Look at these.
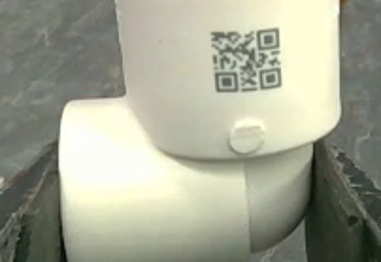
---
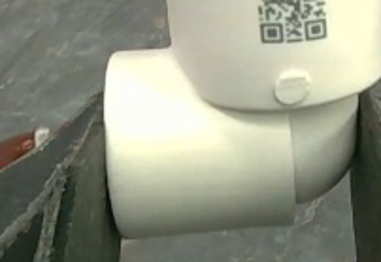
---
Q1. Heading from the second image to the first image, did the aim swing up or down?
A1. up

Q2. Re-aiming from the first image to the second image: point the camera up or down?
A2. down

